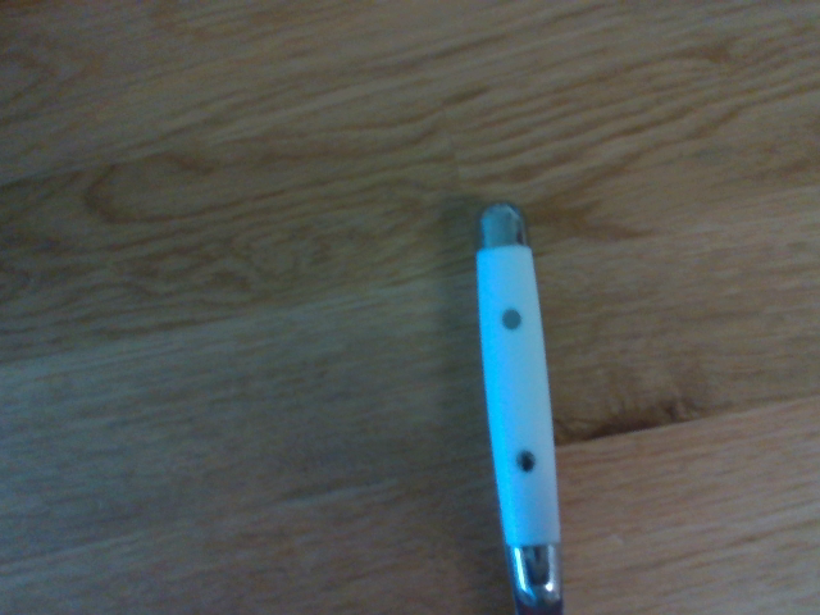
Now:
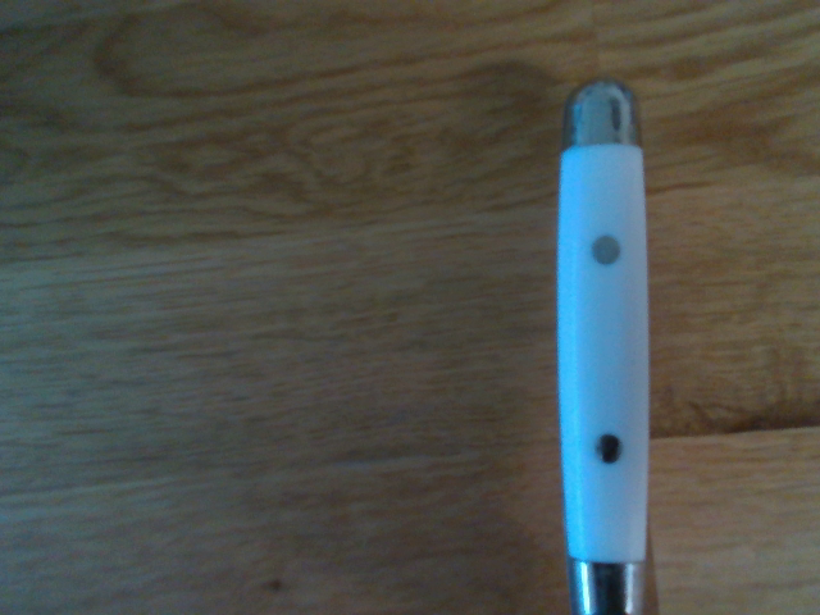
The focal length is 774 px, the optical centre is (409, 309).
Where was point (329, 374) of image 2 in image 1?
[273, 425]
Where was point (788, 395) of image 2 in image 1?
[627, 405]
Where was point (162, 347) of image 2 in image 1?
[137, 417]
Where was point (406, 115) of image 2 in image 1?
[322, 223]
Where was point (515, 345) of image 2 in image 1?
[418, 388]
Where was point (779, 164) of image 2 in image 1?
[598, 236]
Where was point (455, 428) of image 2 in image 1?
[376, 459]
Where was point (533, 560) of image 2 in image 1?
[447, 562]
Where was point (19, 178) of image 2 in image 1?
[22, 294]
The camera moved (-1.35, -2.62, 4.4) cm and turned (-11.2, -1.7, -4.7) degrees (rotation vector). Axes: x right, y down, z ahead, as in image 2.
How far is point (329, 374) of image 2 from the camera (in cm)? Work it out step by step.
In image 1: (273, 425)
Lens distortion: small
With the camera's turn undone = (273, 425) rotated by (11.2, 1.7, 4.7) degrees = (295, 262)
Disparity in y = 262 - 374 = -112 px
Pixels from centre = 262 - 309 = -47 px
Depth = (focal length · move down - pixels from centre · move ahead) / disparity = (774 · (-2.62) - (-47) · 4.4) / (-112) = (-2027.88 - (-206.8)) / (-112) = -1821.08 / (-112) = 16.3 cm
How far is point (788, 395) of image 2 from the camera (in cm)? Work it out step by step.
In image 1: (627, 405)
Lens distortion: small
With the camera's turn undone = (627, 405) rotated by (11.2, 1.7, 4.7) degrees = (648, 272)
Disparity in x = 648 - 788 = -140 px
Pixels from centre = 648 - 409 = 239 px
Depth = (focal length · move right - pixels from centre · move ahead) / disparity = (774 · (-1.35) - 239 · 4.4) / (-140) = (-1044.9 - 1051.6) / (-140) = -2096.5 / (-140) = 15.0 cm
